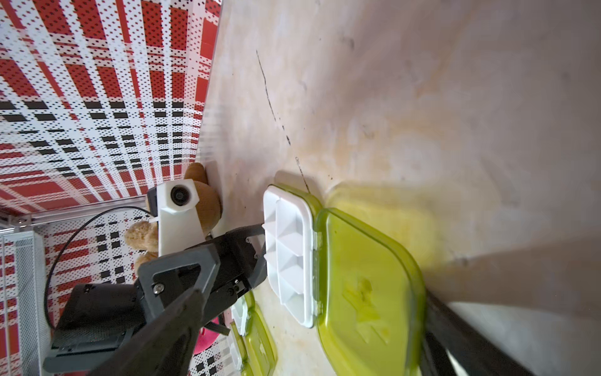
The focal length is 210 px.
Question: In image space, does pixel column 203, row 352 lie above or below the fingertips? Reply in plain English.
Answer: Pixel column 203, row 352 appears below the fingertips in the shot.

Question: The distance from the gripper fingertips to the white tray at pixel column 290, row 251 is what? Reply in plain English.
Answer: Distance from the fingertips to the white tray at pixel column 290, row 251: 6.0 cm.

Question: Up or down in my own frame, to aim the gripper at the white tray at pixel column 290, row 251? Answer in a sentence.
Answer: Shift down.

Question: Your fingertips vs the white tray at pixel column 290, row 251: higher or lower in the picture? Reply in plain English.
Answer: The fingertips are lower in the picture.

